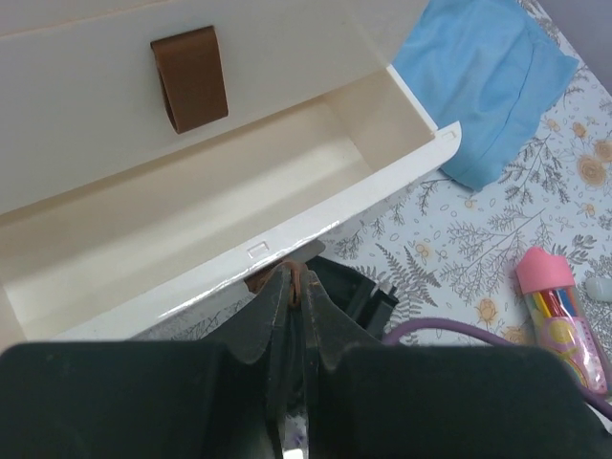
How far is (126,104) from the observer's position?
12.4 cm

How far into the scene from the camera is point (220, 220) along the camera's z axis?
229 mm

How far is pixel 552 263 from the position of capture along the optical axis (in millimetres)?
327

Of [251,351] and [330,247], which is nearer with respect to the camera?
[251,351]

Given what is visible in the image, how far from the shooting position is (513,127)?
0.36 metres

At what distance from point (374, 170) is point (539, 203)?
24.7 centimetres

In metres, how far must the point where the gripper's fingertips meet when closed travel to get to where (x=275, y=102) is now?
0.08

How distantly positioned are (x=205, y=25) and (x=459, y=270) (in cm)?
31.6

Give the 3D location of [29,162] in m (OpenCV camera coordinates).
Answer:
(-0.090, -0.024, 0.124)

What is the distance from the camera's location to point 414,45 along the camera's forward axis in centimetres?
38.9

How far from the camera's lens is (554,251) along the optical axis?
383 mm

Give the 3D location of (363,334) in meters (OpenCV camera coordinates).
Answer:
(0.015, 0.023, 0.085)

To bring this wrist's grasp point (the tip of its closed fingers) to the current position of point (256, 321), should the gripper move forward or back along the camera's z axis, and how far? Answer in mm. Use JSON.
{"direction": "back", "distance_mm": 58}

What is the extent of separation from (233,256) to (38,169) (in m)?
0.08

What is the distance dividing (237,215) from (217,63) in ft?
0.39

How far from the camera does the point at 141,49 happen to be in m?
0.11

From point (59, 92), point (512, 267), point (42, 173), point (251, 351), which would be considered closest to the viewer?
point (251, 351)

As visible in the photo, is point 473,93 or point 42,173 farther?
point 473,93

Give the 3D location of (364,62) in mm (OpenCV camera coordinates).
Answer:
(33, -84, 185)

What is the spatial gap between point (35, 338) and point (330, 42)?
20.1cm

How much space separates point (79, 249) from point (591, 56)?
0.65 meters

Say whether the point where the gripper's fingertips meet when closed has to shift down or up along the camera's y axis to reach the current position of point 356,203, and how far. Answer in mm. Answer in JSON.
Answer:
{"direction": "up", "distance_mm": 32}

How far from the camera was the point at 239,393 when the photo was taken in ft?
0.16

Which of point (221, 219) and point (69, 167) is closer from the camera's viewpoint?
point (69, 167)

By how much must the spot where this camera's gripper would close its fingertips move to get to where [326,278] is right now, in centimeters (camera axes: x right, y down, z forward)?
(2.2, 1.6, 12.8)

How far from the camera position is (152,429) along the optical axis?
3.0 centimetres

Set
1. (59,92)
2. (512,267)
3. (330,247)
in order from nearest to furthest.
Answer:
1. (59,92)
2. (330,247)
3. (512,267)
